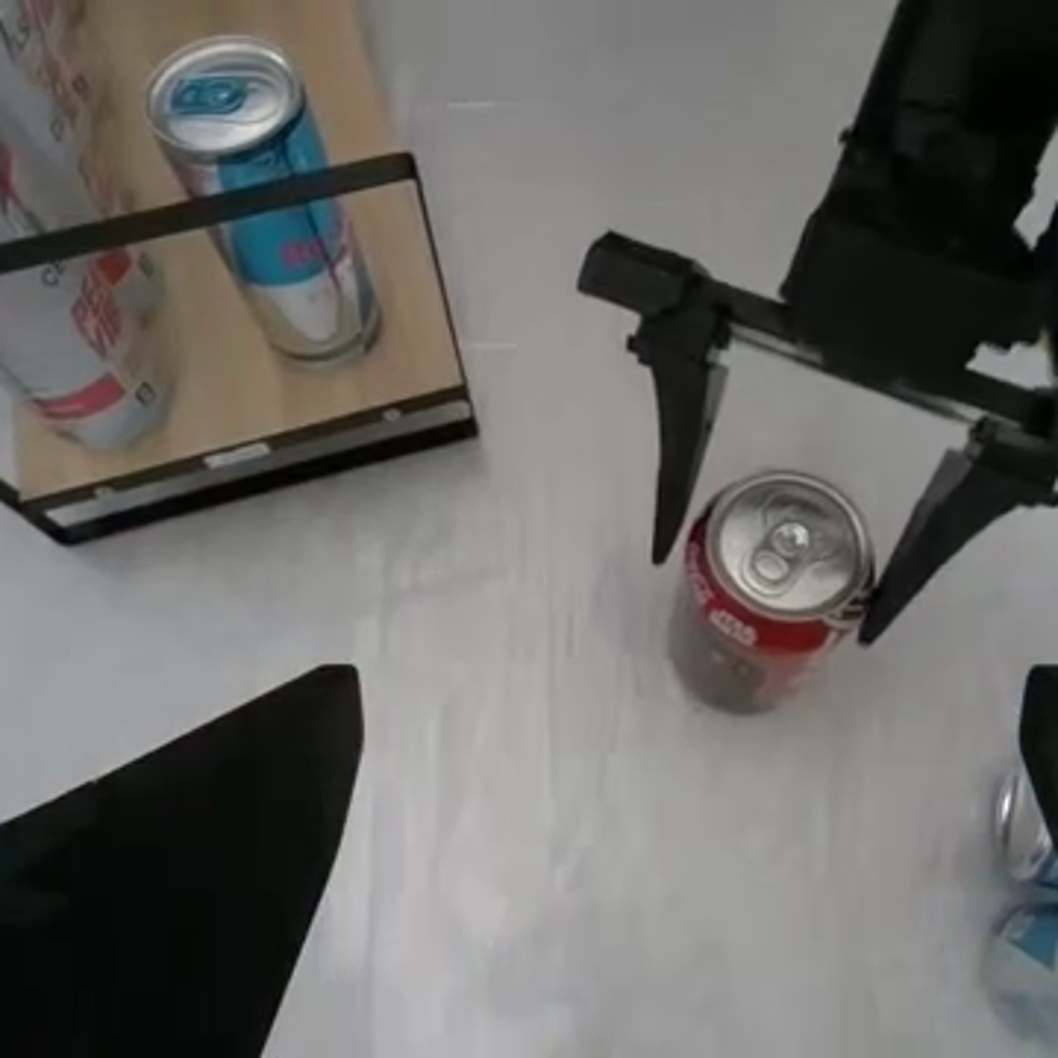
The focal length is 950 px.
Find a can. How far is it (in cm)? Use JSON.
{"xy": [780, 556], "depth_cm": 31.3}
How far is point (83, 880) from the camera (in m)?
0.061
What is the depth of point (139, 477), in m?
0.411
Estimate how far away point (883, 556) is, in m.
0.442
